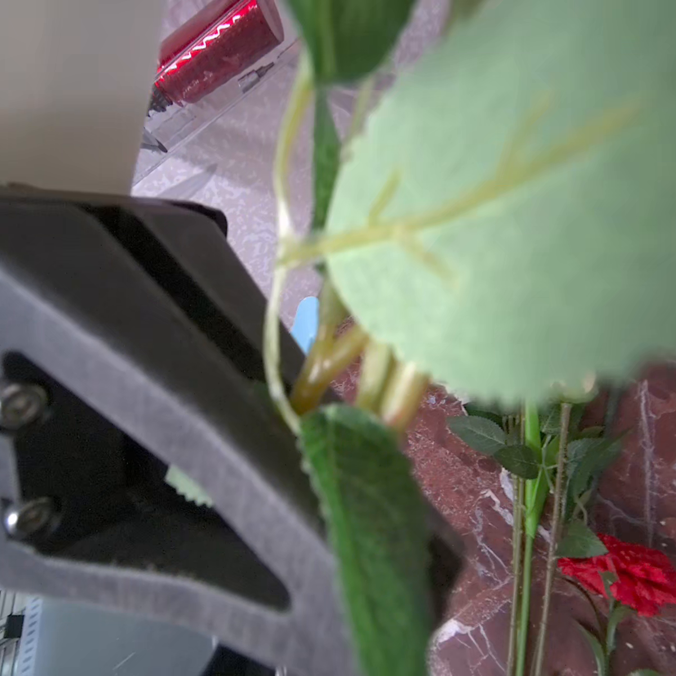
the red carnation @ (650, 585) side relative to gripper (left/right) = right
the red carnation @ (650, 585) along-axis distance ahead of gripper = 11 cm
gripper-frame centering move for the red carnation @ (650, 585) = right by 24 cm / down by 17 cm
